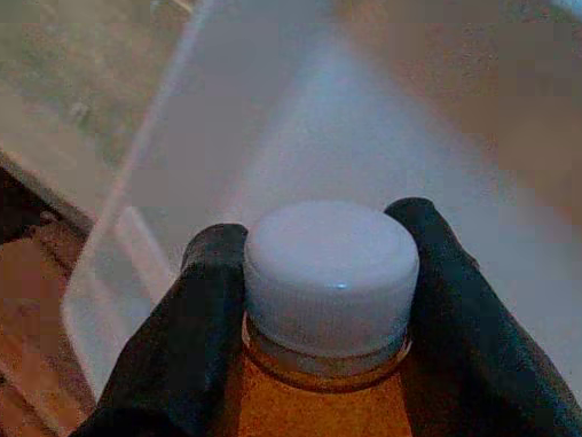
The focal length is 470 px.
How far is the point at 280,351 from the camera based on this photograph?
2.82 inches

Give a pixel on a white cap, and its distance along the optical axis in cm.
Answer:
[330, 275], 6.7 cm

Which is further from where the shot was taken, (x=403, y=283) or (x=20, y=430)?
(x=20, y=430)

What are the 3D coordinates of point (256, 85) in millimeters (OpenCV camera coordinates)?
(-20, -75, 261)

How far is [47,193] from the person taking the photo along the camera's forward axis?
48.8 centimetres

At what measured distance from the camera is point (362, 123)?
9.99 inches

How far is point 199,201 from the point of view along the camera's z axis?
307mm

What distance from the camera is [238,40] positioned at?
0.24 metres

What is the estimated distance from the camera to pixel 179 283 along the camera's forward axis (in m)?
0.07

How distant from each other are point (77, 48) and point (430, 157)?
0.46 meters

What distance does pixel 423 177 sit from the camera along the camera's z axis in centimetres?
23.1

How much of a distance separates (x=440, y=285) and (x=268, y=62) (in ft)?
0.69

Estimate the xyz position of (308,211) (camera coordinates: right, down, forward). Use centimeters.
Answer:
(0.3, -0.1, 8.1)

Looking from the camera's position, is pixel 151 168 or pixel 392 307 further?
pixel 151 168

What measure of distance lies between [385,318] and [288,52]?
0.21 metres

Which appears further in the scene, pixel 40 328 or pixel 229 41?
pixel 40 328

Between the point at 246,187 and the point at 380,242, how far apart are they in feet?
0.79

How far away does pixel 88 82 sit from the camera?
1.758 ft
